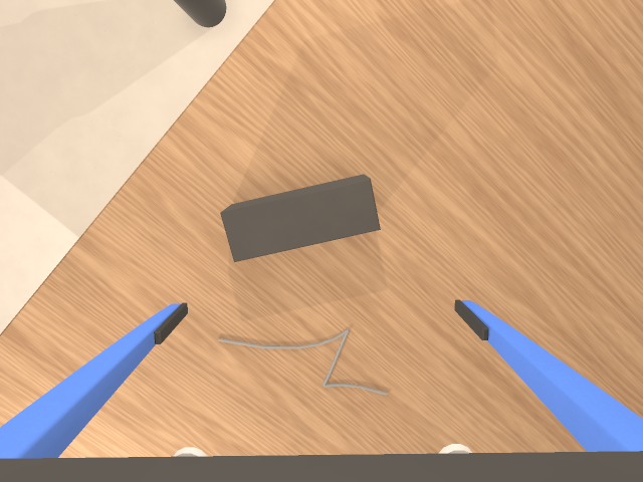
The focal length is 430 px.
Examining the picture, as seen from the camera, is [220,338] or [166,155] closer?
[166,155]

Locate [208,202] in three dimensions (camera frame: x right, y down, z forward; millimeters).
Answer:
(-123, -42, 469)

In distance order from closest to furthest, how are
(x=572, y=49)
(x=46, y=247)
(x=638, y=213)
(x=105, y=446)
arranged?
(x=572, y=49) → (x=638, y=213) → (x=105, y=446) → (x=46, y=247)

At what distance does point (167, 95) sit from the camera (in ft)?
3.456

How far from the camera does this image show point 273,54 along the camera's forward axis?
1.432ft

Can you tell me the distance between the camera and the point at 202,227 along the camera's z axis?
47.5 cm

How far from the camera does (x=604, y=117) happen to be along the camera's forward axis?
45.6cm

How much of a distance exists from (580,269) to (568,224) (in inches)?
2.23

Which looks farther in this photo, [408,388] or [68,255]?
[408,388]

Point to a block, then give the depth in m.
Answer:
(300, 218), 0.414 m

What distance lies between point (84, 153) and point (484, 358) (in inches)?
40.80

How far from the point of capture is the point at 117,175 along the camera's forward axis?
1.095m

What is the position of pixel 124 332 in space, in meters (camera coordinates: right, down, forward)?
(-0.230, 0.107, 0.502)

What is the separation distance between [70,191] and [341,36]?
3.095 ft

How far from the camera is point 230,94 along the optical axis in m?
0.445

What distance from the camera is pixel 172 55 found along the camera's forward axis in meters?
1.033

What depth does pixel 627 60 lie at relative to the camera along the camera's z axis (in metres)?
0.443

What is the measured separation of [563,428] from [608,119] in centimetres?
37.3
